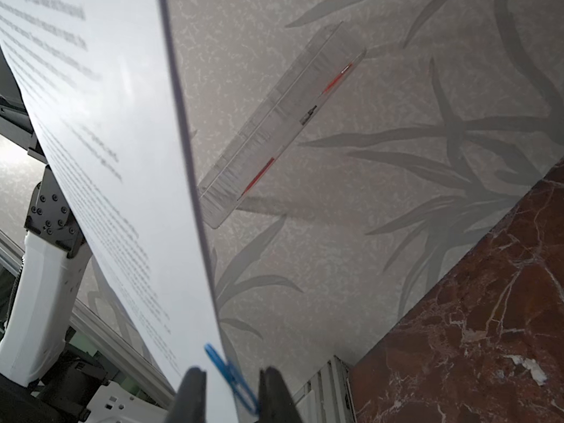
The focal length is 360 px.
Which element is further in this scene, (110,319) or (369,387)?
(110,319)

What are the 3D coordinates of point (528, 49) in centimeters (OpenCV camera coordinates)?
(38.7, -24.5, 62.5)

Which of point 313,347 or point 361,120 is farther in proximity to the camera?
point 313,347

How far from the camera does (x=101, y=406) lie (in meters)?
0.415

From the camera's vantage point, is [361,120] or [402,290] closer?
[361,120]

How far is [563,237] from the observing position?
19.99 inches

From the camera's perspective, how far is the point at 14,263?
0.714m

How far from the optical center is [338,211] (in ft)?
2.307

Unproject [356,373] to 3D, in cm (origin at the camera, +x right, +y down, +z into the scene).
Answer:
(12.0, 25.4, 67.9)

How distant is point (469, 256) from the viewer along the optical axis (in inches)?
24.78

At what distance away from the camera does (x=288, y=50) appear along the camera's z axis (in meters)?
0.632

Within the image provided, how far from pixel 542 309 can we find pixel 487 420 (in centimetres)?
13.1

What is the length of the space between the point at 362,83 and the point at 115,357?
2.352 ft

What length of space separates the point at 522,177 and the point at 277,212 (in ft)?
1.358

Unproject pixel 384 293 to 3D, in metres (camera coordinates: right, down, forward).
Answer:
(0.185, 0.140, 0.738)

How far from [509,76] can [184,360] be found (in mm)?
695

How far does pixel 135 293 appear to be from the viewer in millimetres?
150

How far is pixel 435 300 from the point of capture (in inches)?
24.75

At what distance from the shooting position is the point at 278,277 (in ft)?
2.431

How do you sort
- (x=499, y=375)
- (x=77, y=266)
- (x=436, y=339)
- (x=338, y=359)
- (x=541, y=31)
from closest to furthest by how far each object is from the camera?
(x=77, y=266) < (x=499, y=375) < (x=436, y=339) < (x=541, y=31) < (x=338, y=359)

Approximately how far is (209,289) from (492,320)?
0.522 meters

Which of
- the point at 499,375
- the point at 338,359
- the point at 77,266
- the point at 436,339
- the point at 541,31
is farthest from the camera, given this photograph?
the point at 338,359

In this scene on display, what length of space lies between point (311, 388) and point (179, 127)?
784mm
